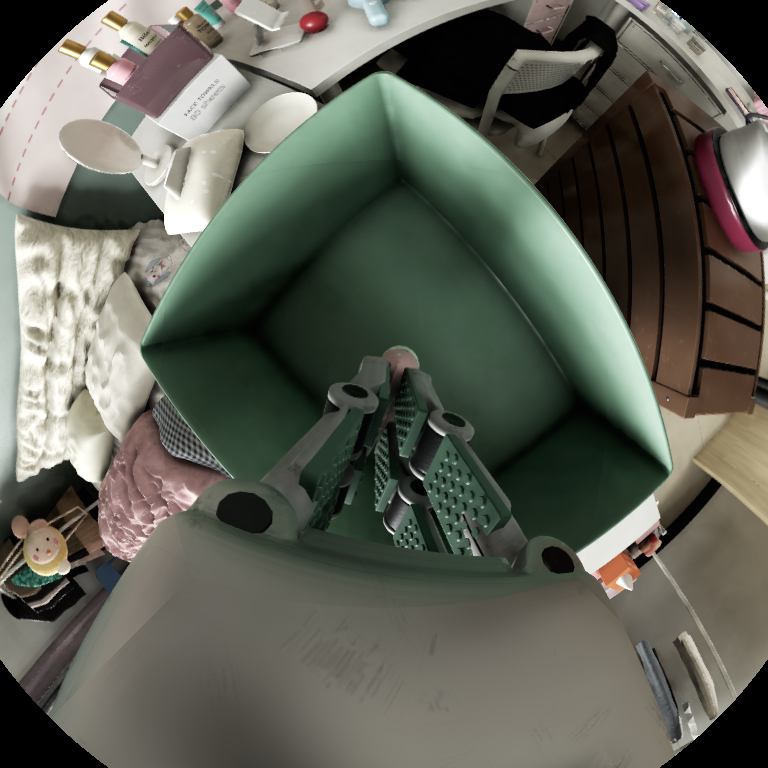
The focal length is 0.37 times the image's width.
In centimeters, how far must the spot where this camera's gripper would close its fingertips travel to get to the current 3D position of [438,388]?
24.4

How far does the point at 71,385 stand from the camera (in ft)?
2.212

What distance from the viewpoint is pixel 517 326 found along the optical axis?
0.326 metres

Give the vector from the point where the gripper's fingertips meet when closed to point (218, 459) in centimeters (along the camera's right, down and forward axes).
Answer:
(-13.4, 4.3, 7.2)

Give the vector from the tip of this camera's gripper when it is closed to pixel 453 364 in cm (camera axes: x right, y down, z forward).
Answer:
(8.8, -4.3, 22.2)

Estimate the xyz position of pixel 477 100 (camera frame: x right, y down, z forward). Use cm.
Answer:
(19.8, -59.9, 36.3)

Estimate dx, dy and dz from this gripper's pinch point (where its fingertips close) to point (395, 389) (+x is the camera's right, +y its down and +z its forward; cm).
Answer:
(0.6, -1.6, -0.1)

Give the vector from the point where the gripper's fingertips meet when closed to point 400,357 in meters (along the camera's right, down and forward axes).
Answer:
(0.011, -0.034, 0.039)

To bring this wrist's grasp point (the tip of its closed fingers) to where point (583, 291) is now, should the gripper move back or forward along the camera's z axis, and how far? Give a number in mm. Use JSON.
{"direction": "forward", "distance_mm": 29}

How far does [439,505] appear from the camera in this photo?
7.5 cm

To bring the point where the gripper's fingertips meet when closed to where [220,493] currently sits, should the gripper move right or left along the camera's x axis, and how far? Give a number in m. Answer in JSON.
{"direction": "left", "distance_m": 0.023}

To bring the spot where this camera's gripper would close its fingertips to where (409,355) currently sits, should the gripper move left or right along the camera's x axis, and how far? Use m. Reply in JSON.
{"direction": "right", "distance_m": 0.019}

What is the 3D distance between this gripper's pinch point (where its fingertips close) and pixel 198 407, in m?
0.183

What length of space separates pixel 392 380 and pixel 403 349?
11.2 centimetres

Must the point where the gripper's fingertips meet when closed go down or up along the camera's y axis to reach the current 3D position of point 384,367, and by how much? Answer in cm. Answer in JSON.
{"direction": "up", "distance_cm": 2.6}

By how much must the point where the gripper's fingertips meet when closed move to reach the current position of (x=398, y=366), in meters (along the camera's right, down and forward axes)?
(0.008, -0.027, 0.003)

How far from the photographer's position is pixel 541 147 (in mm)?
724

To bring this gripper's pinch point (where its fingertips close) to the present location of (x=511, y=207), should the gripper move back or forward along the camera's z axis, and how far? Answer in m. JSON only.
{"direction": "forward", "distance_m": 0.031}
